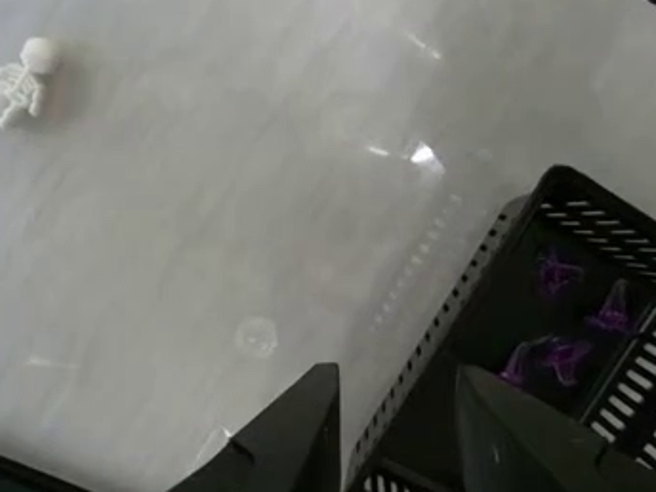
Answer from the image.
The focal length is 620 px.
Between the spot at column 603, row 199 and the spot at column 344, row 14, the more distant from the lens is the spot at column 344, row 14.
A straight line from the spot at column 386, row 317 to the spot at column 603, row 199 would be 9.9 cm long.
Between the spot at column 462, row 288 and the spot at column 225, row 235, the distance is 9.5 cm.
